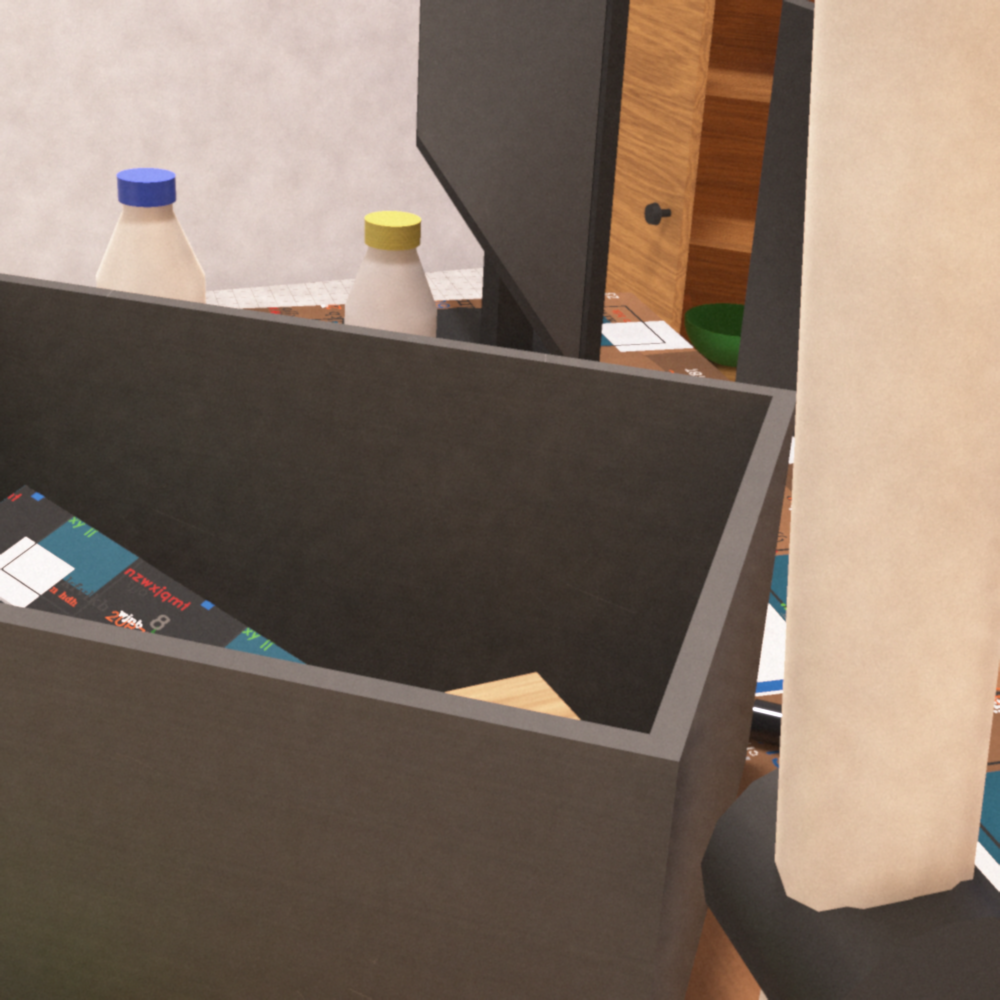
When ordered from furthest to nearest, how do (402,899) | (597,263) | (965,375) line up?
(597,263) → (402,899) → (965,375)

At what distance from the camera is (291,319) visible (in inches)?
25.37

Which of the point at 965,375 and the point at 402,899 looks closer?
the point at 965,375

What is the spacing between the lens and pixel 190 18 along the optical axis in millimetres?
2884

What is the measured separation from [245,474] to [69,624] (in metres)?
0.264

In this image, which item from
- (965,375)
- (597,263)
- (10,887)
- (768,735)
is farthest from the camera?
(597,263)

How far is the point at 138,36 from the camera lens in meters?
2.859

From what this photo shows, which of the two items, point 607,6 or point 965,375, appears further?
point 607,6

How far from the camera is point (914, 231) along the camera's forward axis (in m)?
0.252

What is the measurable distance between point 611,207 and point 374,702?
1.354ft

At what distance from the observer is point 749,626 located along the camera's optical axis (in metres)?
0.545

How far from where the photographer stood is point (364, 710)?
393 millimetres

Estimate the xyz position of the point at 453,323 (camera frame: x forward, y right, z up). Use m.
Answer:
(1.135, -0.034, 0.129)

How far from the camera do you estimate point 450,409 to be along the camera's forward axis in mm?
635

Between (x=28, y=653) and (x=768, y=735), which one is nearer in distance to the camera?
(x=28, y=653)

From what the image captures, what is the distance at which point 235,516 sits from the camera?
0.686m

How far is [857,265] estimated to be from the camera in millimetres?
260

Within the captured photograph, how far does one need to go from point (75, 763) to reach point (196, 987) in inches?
3.05

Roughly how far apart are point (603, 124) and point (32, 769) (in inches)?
16.77

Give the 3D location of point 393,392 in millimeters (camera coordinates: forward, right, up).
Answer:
(639, -44, 44)

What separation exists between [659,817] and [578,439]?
0.264 m

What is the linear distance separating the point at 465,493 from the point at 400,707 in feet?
0.870

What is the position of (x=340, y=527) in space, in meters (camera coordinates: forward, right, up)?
(0.673, -0.069, -0.012)
